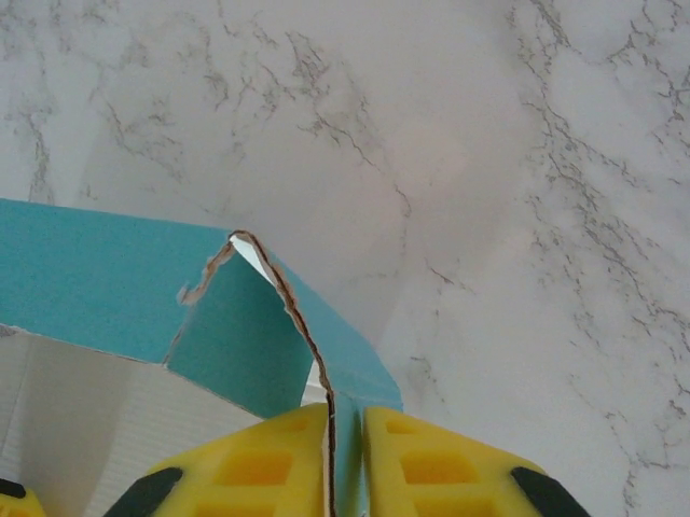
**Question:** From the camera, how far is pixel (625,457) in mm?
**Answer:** roughly 168 millimetres

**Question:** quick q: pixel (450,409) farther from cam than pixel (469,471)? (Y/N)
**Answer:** Y

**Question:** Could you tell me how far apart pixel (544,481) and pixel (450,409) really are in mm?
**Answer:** roughly 131 millimetres

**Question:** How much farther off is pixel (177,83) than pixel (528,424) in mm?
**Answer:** roughly 79 millimetres

